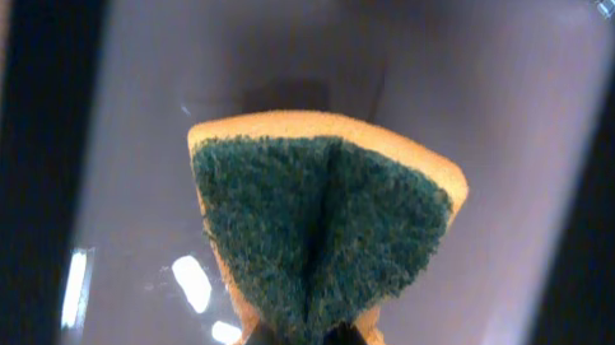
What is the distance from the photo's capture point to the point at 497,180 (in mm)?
152

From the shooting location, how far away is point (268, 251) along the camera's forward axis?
0.081 meters

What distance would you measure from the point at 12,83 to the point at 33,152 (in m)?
0.024

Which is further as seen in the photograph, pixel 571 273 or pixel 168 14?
pixel 571 273

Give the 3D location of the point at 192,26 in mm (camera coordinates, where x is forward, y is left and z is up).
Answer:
(138, 38, 49)

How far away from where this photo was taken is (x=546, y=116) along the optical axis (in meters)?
0.150

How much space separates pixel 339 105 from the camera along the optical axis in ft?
0.474

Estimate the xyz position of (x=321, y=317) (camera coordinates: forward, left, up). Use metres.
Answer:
(0.078, -0.003, -0.027)

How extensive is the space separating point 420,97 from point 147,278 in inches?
4.63

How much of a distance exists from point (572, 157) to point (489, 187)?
0.033 m

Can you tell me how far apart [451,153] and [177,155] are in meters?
0.097

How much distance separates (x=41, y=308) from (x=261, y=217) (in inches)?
4.54

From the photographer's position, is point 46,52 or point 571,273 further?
point 571,273

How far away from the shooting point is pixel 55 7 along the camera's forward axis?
5.30 inches

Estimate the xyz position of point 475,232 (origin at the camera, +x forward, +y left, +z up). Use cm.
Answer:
(15.4, -6.3, -2.2)

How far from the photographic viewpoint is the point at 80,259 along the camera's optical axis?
147mm

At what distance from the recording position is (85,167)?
0.141 meters

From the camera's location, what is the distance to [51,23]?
0.135m

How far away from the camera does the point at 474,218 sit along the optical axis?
153 mm

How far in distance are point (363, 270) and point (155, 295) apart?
0.100 m
